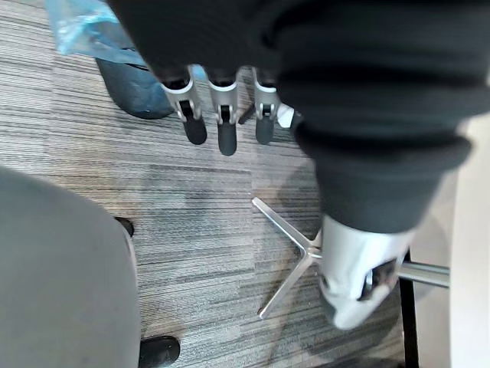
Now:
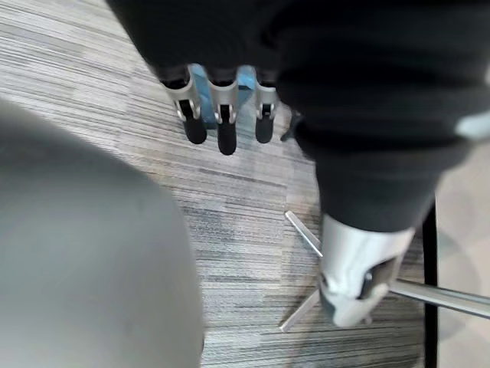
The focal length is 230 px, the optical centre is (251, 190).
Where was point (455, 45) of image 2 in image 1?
on the gripper
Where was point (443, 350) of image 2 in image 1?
[419, 310]
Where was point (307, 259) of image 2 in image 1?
[280, 243]
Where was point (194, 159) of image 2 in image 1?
[141, 155]
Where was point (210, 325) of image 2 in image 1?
[186, 326]
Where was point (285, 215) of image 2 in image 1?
[252, 202]
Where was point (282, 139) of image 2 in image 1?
[241, 121]
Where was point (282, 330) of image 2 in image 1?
[261, 317]
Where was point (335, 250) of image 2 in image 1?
on the gripper
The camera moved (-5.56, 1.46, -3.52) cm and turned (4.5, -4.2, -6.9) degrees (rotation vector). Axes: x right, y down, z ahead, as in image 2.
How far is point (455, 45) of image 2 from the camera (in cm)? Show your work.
Same point in image 1: it moves with the camera, so can't triangulate
Estimated depth ≈ 4.0 cm
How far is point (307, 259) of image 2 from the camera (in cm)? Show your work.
Same point in image 1: (280, 243)
Lens distortion: small
With the camera's turn undone = (280, 243) rotated by (-4.5, 4.2, 6.9) degrees = (290, 267)
Disparity in x = 290 - 307 = -17 px
Pixels from centre = 290 - 251 = 39 px
Depth = (focal length * move right - pixels from centre * move ahead) / disparity = (230 * (-5.56) - 39 * (-3.52)) / (-17) = (-1278.8 - (-137.28)) / (-17) = -1141.52 / (-17) = 67.1 cm
